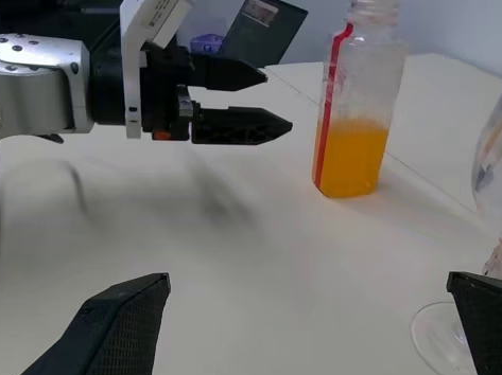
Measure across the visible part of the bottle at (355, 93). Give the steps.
True size ≈ 5.7 cm
Edge pixels: (324, 87), (395, 101)
Apparent size = √((395 - 324)² + (101 - 87)²) = 72 px
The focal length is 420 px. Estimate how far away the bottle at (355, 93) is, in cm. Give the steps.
Distance from the camera = focal length · true size / apparent size = 420 · 5.7 / 72 = 33.2 cm
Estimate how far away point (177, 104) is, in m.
0.28
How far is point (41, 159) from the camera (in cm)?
40.2
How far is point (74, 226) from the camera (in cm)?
32.6
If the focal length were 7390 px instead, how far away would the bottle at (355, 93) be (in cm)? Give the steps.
Distance from the camera = focal length · true size / apparent size = 7390 · 5.7 / 72 = 585.0 cm
